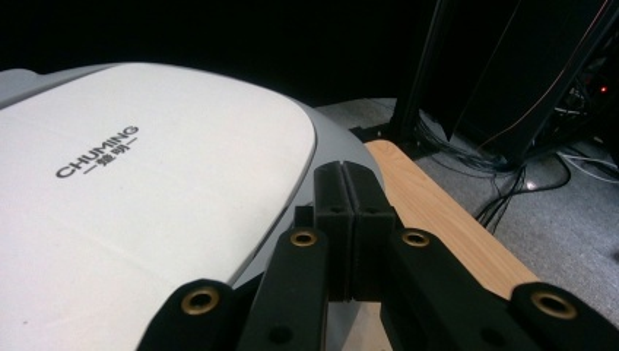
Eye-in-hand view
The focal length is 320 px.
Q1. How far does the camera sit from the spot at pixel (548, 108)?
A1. 48.2 inches or so.

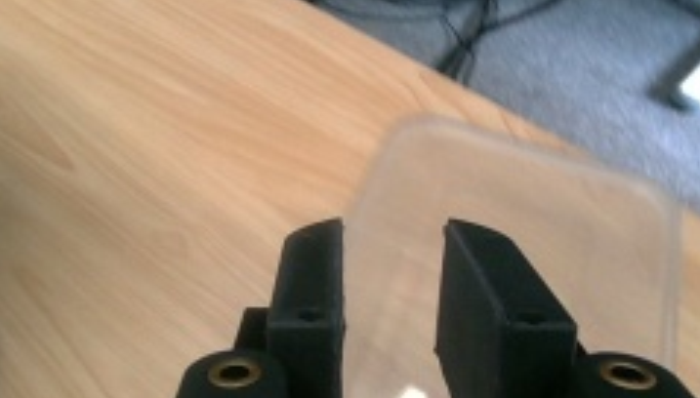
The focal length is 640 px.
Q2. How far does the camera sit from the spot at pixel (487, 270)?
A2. 3.5 inches or so.

